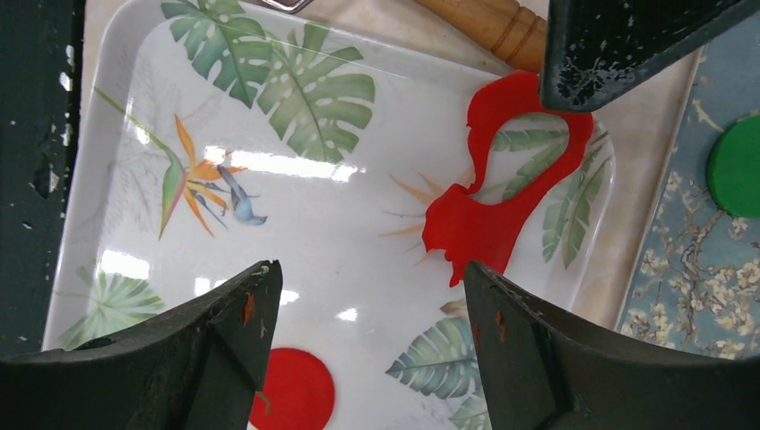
The left/right gap between the gripper fingers and the ragged red scrap at 473,228 measures 0.059 m right.
Projected onto the approach axis, the distance from the fingertips to the ragged red scrap at 473,228 comes to 0.062 m.
